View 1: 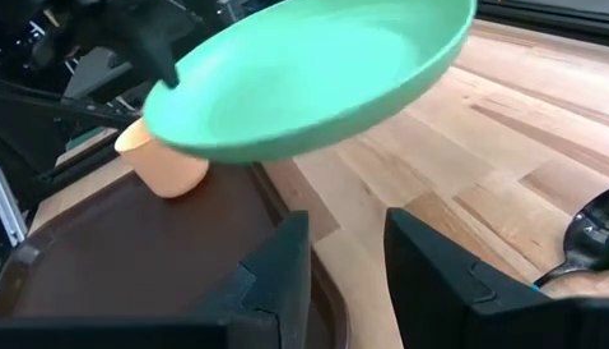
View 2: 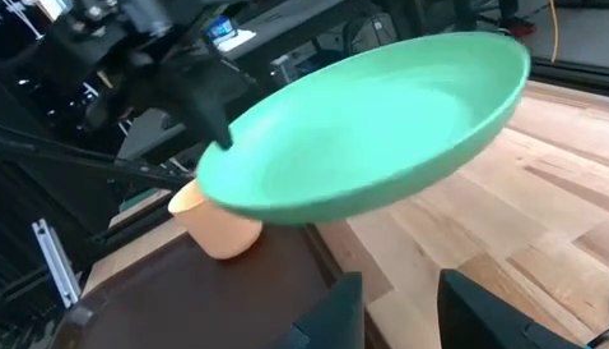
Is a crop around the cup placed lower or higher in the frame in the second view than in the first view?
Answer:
lower
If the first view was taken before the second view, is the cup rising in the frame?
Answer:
no
